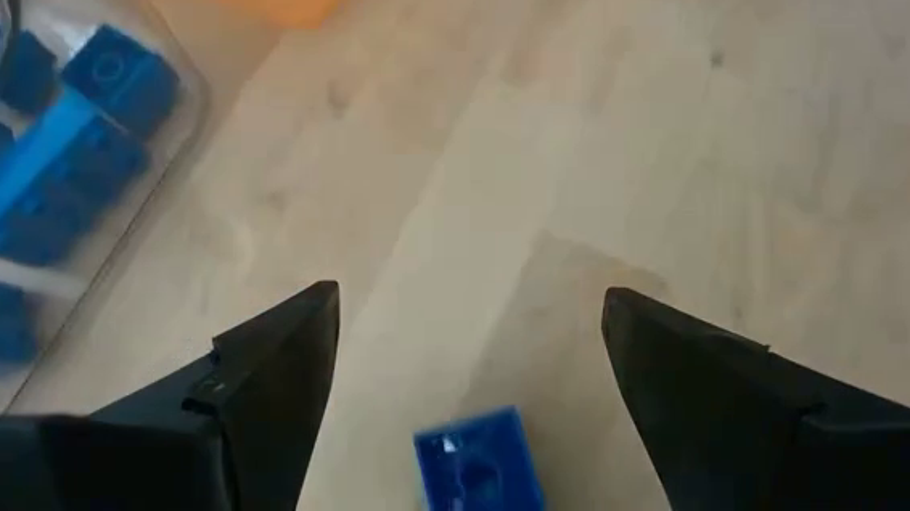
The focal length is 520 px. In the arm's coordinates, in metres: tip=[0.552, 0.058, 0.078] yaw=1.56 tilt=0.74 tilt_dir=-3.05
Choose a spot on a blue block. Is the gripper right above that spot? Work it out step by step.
Blue block: at (471, 458)
Where the gripper would land: (480, 362)
Gap right in the image: about -0.003 m
Gap up in the image: about -0.029 m
Image right, in the arm's axes = (cos(yaw), sin(yaw)) = (cos(1.56), sin(1.56)) = (0.011, 1.000)
Image up, in the arm's axes = (-sin(yaw), cos(yaw)) = (-1.000, 0.011)
Move = gap right * image right + gap up * image up = -0.003 * (0.011, 1.000) + (-0.029) * (-1.000, 0.011) = (0.029, -0.003) m
New position = tip + move = (0.552, 0.058) + (0.029, -0.003) = (0.581, 0.055) m
Distance to move = sqrt(0.029^2 + (-0.003)^2) = 0.029 m
Lined up (within 0.02 m)? 0.029 >= 0.02, so no
